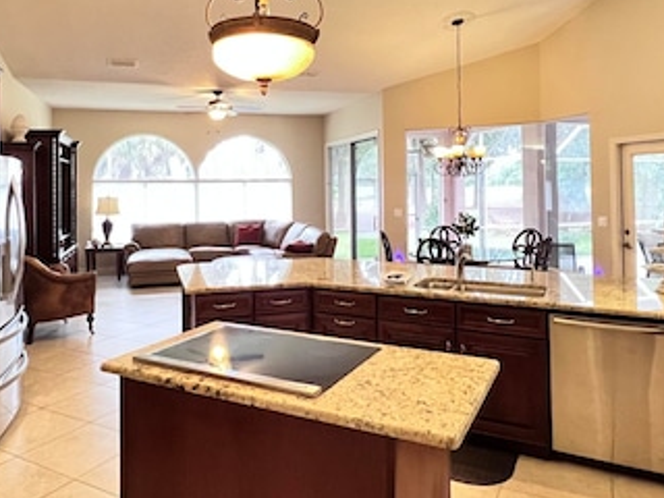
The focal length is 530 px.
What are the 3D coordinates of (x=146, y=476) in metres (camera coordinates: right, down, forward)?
(-0.63, 0.74, 1.88)

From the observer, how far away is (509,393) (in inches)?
121

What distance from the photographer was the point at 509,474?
298 cm

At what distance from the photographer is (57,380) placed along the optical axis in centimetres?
422

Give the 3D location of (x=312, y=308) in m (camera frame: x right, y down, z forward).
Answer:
(-0.14, 0.36, 3.57)

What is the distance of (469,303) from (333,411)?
1.78 meters

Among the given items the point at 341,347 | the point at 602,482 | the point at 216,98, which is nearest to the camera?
the point at 341,347

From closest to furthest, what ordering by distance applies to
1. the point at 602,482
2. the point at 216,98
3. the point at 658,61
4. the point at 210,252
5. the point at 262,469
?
the point at 262,469, the point at 602,482, the point at 658,61, the point at 216,98, the point at 210,252

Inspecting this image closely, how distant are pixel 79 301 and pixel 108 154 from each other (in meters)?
4.80

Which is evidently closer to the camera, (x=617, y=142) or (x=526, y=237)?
(x=617, y=142)

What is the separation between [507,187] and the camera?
804 cm

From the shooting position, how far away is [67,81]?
21.6 feet

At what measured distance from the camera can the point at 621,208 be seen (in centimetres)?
541

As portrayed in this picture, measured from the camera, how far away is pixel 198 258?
28.8ft

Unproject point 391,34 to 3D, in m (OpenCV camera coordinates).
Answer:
(0.64, -2.38, 5.57)

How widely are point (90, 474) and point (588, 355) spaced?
2.65 m

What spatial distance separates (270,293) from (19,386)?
171cm

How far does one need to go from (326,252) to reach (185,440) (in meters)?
5.42

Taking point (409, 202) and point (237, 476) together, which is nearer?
point (237, 476)

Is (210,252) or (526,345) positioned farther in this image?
(210,252)

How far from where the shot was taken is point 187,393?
1767 mm

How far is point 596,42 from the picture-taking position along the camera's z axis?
212 inches

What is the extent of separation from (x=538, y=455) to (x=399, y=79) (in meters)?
5.70
